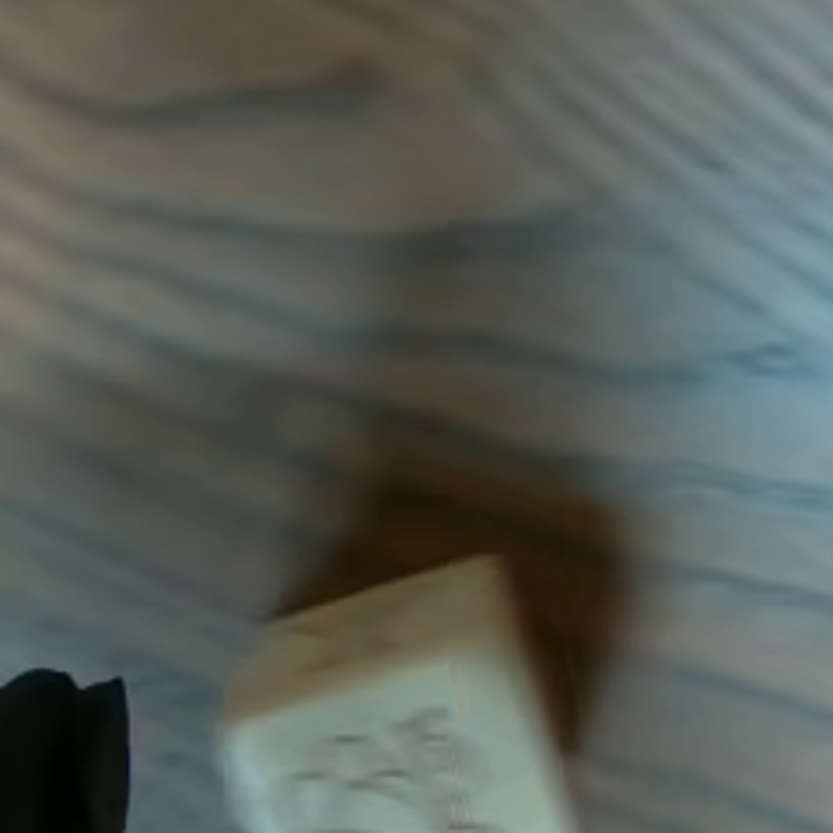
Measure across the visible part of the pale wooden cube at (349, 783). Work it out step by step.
Physical size ≈ 3.1 cm
Opposite edges: (241, 816), (546, 724)
Size in pixels = √((546 − 241)² + (816 − 724)²) = 319 px
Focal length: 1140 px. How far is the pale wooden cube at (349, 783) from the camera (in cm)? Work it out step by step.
Distance = focal length × physical size / size in pixels = 1140 × 3.1 / 319 = 11.1 cm
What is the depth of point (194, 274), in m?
0.138
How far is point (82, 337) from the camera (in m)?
0.139
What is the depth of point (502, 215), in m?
0.137
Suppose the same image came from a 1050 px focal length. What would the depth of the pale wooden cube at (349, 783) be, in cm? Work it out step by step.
Distance = focal length × physical size / size in pixels = 1050 × 3.1 / 319 = 10.2 cm
